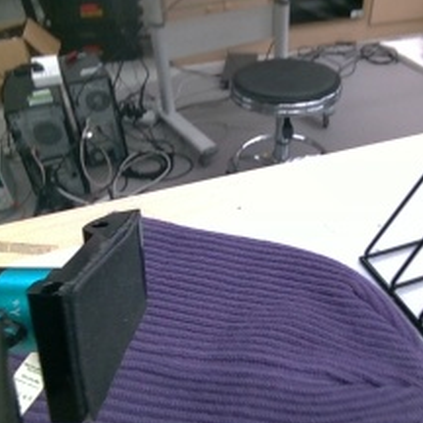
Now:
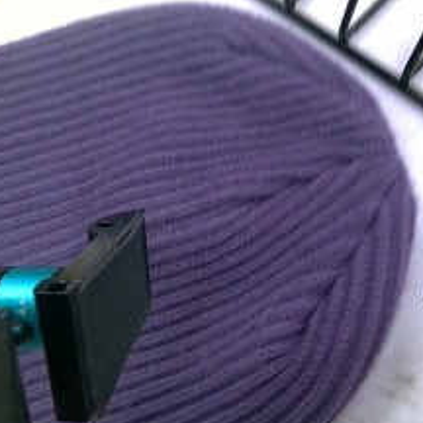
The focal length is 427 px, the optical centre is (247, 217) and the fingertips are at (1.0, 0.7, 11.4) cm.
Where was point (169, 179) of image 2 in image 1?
[290, 344]
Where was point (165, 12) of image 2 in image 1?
[321, 259]
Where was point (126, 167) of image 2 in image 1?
[266, 325]
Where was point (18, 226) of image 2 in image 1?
[179, 328]
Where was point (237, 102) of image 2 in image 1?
[347, 323]
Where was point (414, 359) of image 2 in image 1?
out of view
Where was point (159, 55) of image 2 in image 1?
[309, 278]
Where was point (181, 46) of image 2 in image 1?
[324, 279]
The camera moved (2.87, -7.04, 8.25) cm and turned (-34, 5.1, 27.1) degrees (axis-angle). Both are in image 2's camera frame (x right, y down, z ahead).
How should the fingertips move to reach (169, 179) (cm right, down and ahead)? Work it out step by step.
In image 1: (290, 344)
Lens distortion: small
Corrected for the turn = (290, 344) rotated by (34, -5.1, -27.1) degrees = (245, 67)
Parallax in y = 67 − 179 = -112 px
Pixels from centre = 67 − 217 = -150 px
Depth = (focal length × move down − pixels from centre × move ahead) ÷ parallax = (427 × (-7.04) − (-150) × 8.25) ÷ (-112) = (-3006.08 − (-1237.5)) ÷ (-112) = -1768.58 ÷ (-112) = 15.8 cm
Right of the camera = (x − centre x) × depth ÷ focal length = (169 − 247) × 15.8 ÷ 427 = -2.9 cm
Down from the camera = (y − centre y) × depth ÷ focal length = (179 − 217) × 15.8 ÷ 427 = -1.4 cm
Offset = (right, down, depth) − fingertips = (-2.9, -1.4, 15.8) − (1.0, 0.7, 11.4) = (-3.9, -2.1, 4.4) cm
Between the fingers? no
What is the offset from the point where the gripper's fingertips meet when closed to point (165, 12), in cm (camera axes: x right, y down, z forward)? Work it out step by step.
In image 1: (321, 259)
Lens distortion: small
Corrected for the turn = (321, 259) rotated by (34, -5.1, -27.1) degrees = (237, -39)
Parallax in x = 237 − 165 = 72 px
Pixels from centre = 237 − 247 = -10 px
Depth = (focal length × move right − pixels from centre × move ahead) ÷ parallax = (427 × 2.87 − (-10) × 8.25) ÷ 72 = (1225.49 − (-82.5)) ÷ 72 = 1307.99 ÷ 72 = 18.2 cm
Right of the camera = (x − centre x) × depth ÷ focal length = (165 − 247) × 18.2 ÷ 427 = -3.5 cm
Down from the camera = (y − centre y) × depth ÷ focal length = (12 − 217) × 18.2 ÷ 427 = -8.7 cm
Offset = (right, down, depth) − fingertips = (-3.5, -8.7, 18.2) − (1.0, 0.7, 11.4) = (-4.5, -9.4, 6.8) cm
Between the fingers? no
